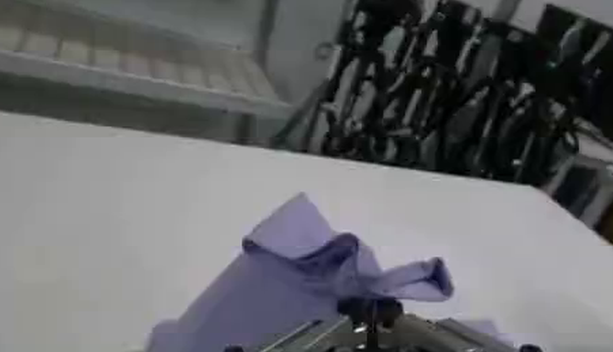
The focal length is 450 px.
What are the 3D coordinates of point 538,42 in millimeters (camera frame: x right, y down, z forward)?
(728, -417, 1363)

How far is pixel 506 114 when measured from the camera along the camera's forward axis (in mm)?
1543

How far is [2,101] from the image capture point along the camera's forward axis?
118.4 centimetres

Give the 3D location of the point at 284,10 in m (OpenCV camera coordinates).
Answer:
(-0.059, -0.482, 1.339)

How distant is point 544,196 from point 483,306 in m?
0.533

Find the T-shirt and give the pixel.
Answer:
[314, 282]

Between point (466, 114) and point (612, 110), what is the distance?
2.101 ft

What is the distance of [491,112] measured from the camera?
147.6cm

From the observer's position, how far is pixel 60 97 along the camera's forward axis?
4.021 feet

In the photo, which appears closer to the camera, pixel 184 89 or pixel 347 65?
pixel 184 89

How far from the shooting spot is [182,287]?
0.395 m

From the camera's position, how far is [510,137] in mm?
1501

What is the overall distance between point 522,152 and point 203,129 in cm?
107.3

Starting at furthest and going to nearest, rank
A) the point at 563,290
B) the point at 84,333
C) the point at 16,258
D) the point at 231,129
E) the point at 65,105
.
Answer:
the point at 231,129
the point at 65,105
the point at 563,290
the point at 16,258
the point at 84,333

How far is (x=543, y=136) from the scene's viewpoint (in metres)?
1.504

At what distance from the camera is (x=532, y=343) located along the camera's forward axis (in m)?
0.469

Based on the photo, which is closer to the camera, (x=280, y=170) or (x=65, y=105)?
(x=280, y=170)

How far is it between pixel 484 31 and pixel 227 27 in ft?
2.896
